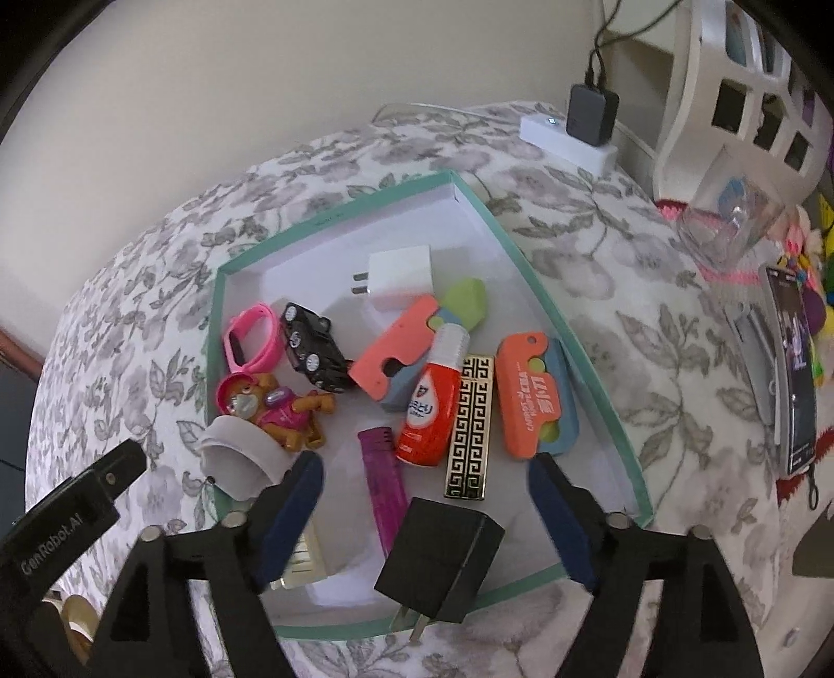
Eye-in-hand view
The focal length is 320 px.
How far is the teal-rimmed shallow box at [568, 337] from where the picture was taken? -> Depth: 0.172 m.
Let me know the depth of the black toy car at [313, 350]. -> It's roughly 0.187 m from the lens.
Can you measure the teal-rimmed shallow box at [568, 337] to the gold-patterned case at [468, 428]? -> I get 0.078 m.
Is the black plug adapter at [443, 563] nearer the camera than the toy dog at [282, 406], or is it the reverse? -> Closer: the black plug adapter
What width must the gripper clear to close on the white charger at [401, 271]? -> About 0.045 m across.
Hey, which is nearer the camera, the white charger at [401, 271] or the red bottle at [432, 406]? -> That's the red bottle.
